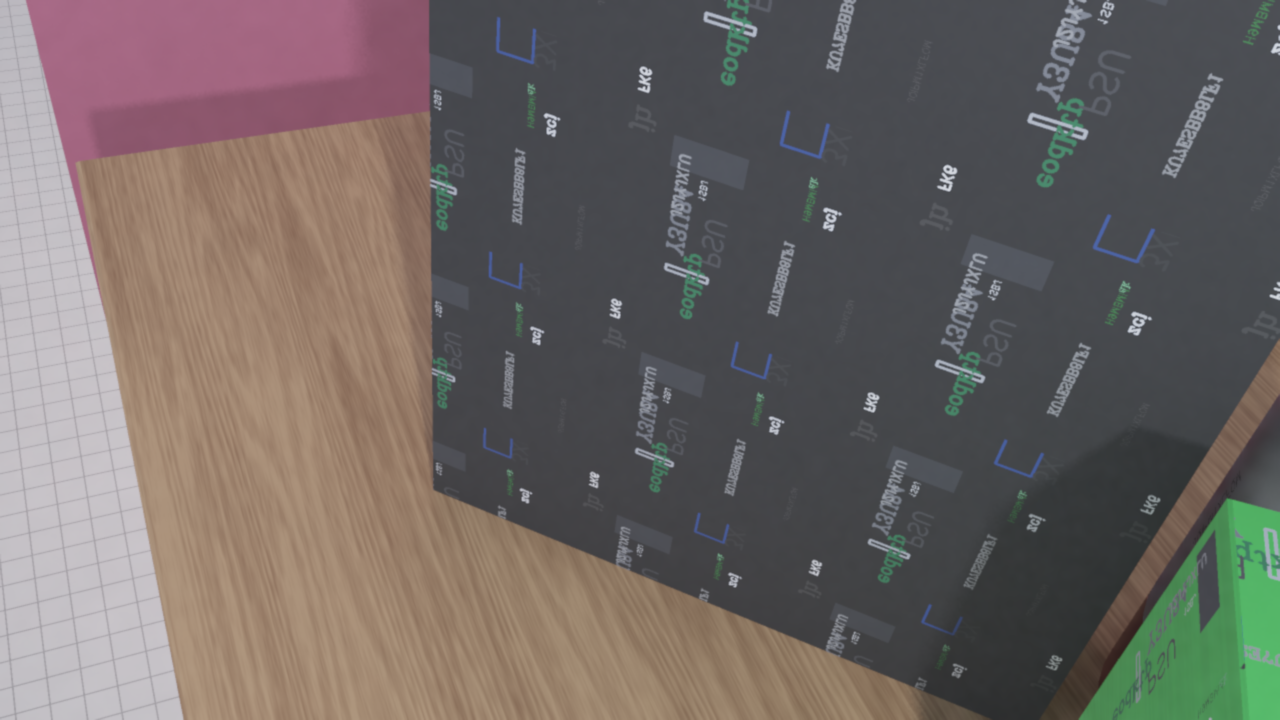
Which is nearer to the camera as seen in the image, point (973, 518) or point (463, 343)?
point (973, 518)

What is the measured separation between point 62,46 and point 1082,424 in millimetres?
622

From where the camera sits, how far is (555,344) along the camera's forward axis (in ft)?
1.28

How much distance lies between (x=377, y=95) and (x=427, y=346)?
36.8cm

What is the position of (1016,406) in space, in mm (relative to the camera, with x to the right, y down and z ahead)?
(97, 12, 337)

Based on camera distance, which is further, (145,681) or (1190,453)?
(145,681)

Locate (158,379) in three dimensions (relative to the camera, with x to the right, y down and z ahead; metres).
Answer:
(-0.180, 0.007, 0.489)

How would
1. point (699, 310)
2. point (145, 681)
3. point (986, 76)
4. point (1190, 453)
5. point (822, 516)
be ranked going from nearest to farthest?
1. point (986, 76)
2. point (1190, 453)
3. point (699, 310)
4. point (822, 516)
5. point (145, 681)

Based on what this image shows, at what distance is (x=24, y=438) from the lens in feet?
5.01

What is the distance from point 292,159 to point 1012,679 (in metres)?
0.38

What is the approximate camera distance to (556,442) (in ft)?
1.38

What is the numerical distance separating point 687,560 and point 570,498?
44 mm

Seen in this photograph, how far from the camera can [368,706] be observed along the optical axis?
404 millimetres

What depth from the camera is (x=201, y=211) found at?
1.834 ft

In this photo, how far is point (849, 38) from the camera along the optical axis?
0.29m

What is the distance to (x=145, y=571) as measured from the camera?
1.42 meters

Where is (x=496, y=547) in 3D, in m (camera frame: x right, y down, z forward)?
(-0.050, 0.065, 0.452)

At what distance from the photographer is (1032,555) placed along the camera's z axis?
1.211 feet

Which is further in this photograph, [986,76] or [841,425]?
[841,425]

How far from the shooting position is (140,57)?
2.475 ft

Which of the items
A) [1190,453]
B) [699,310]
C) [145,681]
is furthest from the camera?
[145,681]

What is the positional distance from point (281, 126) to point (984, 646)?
1.920ft

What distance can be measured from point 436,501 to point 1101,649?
0.24 meters
